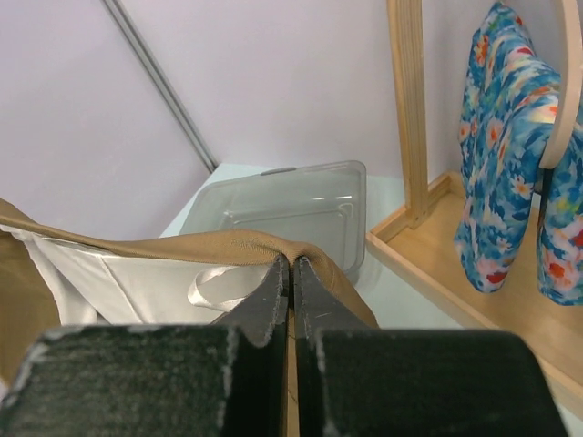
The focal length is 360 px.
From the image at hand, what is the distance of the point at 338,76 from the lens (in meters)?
0.705

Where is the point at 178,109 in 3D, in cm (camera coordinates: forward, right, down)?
(100.7, -33.1, -31.5)

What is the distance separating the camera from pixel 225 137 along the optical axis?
1026mm

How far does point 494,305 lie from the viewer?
22.30 inches

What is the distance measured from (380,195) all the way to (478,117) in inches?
16.44

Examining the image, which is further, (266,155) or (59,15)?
(266,155)

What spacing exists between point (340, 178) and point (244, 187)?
242 mm

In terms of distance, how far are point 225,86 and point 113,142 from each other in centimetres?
31.3

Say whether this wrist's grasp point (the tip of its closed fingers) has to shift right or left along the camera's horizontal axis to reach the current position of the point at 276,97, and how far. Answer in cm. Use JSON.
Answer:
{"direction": "left", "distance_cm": 4.3}

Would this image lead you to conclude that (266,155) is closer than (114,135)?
No

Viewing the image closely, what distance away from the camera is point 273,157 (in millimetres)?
995

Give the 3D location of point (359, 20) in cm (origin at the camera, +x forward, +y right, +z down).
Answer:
(60.4, 10.9, -34.3)

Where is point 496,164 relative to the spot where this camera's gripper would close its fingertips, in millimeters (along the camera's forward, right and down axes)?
(150, 171, -65)

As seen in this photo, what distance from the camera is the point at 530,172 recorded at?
9.59 inches

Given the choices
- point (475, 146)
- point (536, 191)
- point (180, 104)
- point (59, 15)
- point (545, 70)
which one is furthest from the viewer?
point (180, 104)

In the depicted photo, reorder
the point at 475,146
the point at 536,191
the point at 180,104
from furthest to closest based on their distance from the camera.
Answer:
the point at 180,104 → the point at 475,146 → the point at 536,191

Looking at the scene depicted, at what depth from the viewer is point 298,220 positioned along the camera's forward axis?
0.849 m

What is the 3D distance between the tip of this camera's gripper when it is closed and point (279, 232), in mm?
695

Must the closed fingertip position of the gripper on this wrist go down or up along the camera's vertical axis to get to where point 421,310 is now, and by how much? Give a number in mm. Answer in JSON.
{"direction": "down", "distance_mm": 137}

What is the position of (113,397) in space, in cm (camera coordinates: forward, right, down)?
(3.0, -1.5, 1.5)

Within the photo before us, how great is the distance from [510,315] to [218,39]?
77.4 cm

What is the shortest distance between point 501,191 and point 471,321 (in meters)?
0.323

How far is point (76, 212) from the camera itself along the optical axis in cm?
83.4

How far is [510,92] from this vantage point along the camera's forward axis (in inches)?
12.77

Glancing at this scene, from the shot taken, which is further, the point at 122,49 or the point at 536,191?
the point at 122,49

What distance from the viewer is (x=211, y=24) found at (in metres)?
0.752

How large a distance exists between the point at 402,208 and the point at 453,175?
0.132 m
